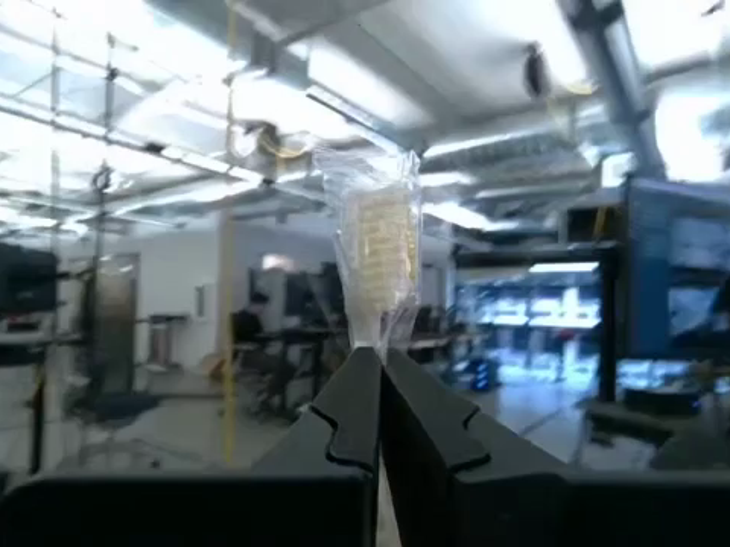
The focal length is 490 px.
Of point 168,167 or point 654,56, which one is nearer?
point 654,56

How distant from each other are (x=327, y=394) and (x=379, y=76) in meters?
4.042

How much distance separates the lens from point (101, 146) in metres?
4.065

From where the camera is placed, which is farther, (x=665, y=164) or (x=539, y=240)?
(x=539, y=240)

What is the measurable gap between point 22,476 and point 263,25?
3.165m

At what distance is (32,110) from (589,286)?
5438mm

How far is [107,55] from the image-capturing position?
3298 millimetres

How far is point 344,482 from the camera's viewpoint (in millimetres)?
36

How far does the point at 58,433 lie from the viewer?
3.015 m

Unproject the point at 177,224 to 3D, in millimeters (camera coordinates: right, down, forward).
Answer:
(-1980, -519, 5039)

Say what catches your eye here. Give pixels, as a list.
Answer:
- clear wrapper (374,242)

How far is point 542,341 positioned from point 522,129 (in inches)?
88.21

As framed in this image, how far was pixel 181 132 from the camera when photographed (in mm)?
4167

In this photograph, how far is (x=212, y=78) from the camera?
3.589m

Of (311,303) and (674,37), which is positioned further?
(311,303)

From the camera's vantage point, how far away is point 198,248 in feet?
16.664

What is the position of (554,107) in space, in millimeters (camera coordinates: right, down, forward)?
(1500, -1330, 4053)

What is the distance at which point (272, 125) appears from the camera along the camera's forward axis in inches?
166.47
